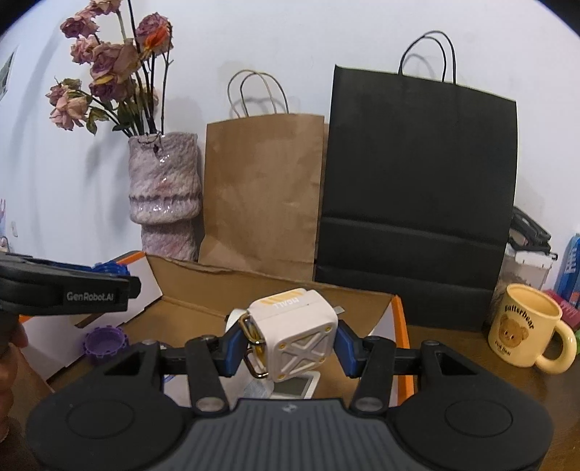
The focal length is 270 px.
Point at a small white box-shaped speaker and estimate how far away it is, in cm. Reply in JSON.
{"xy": [297, 322], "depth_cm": 12.2}
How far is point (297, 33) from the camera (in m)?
0.341
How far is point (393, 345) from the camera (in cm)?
9.2
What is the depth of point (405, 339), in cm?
19.0
